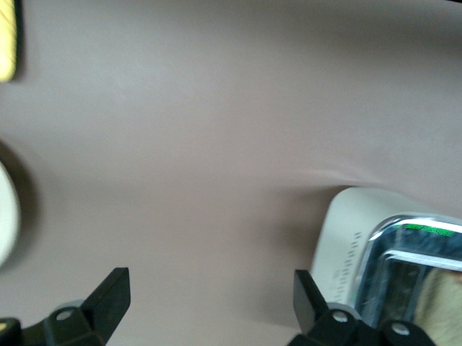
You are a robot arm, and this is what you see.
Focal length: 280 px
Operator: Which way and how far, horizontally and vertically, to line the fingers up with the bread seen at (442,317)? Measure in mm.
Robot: 268 millimetres to the right / 135 millimetres down
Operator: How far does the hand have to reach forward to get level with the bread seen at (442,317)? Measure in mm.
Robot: 157 millimetres
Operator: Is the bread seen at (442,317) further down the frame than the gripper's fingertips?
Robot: yes
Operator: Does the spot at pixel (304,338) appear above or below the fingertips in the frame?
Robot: below
